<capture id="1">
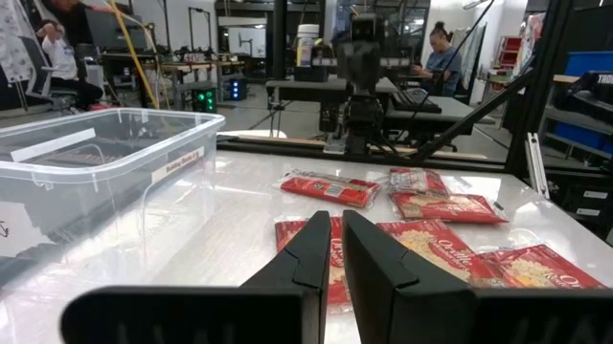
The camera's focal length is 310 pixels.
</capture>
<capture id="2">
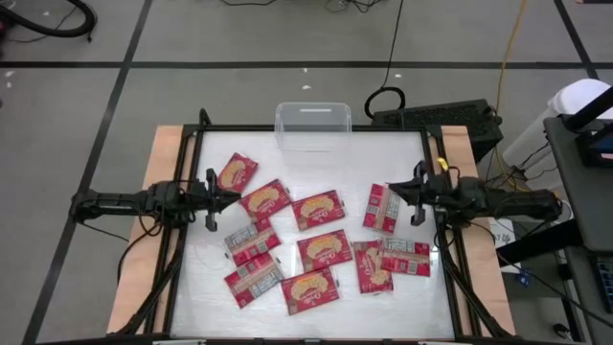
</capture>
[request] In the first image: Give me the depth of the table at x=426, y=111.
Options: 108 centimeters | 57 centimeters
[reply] 108 centimeters
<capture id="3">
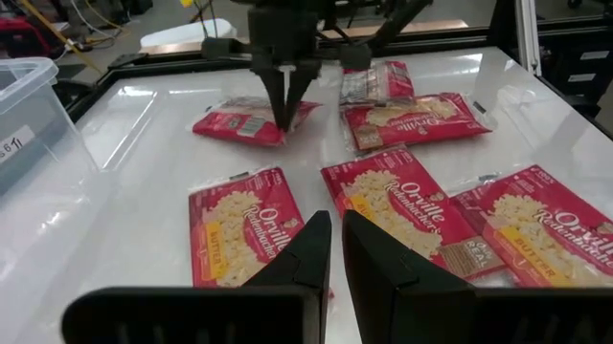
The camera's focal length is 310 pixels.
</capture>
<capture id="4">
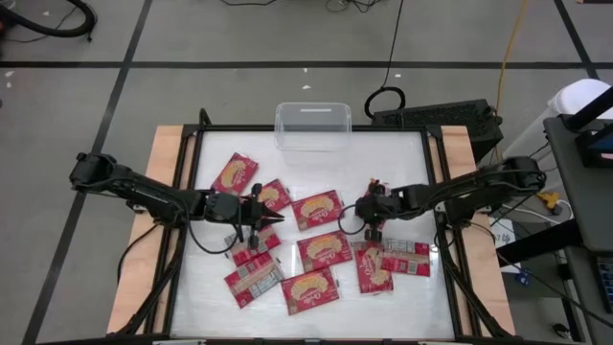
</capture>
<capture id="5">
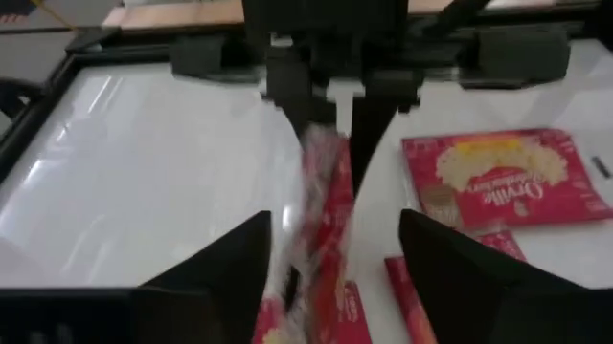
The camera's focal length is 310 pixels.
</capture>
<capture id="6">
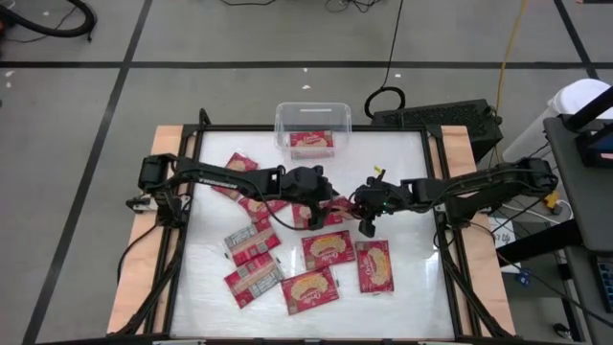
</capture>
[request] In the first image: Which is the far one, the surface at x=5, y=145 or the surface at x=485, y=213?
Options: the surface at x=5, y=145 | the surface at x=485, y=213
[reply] the surface at x=485, y=213
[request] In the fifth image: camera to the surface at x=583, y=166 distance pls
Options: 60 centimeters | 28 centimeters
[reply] 28 centimeters
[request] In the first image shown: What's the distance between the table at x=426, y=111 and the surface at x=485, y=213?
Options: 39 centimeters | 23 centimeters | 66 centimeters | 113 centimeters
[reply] 66 centimeters
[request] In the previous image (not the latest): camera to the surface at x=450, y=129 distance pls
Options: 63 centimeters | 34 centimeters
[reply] 34 centimeters
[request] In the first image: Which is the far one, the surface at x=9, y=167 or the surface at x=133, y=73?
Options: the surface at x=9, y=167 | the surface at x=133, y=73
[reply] the surface at x=133, y=73
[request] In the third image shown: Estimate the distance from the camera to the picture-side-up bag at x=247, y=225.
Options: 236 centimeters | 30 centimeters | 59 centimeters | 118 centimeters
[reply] 30 centimeters
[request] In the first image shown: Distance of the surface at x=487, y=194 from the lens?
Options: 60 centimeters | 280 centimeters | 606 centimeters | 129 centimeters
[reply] 60 centimeters
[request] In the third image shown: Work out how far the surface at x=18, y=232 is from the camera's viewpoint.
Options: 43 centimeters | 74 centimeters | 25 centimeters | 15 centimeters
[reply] 25 centimeters
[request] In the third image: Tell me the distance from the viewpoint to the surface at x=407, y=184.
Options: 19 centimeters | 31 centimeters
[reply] 31 centimeters
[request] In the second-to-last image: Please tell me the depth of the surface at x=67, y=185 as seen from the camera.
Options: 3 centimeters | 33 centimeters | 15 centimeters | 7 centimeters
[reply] 33 centimeters
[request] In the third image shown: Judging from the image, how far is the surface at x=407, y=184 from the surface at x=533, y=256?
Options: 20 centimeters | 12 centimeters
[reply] 12 centimeters
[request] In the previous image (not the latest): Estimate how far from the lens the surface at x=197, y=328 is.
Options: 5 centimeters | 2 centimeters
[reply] 5 centimeters
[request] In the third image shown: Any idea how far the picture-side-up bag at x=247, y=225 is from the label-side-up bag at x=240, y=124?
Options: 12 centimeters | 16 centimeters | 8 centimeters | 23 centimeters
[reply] 16 centimeters
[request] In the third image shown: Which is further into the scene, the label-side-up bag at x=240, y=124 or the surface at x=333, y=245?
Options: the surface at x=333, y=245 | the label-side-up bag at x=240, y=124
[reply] the label-side-up bag at x=240, y=124
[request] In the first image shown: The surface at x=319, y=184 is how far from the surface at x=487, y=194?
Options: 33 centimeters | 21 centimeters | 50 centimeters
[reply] 33 centimeters
